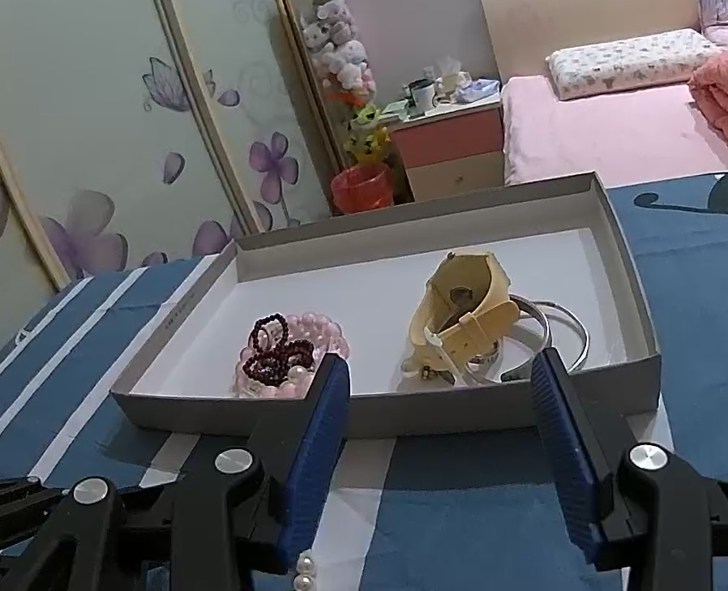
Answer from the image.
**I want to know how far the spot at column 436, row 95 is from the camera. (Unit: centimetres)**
196.2

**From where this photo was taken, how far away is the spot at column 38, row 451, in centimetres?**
33.1

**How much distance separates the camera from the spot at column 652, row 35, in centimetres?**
160.4

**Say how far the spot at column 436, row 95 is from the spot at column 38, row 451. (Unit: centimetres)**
197.7

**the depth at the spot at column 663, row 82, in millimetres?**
1363

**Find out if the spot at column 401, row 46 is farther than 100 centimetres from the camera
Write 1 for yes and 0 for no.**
1

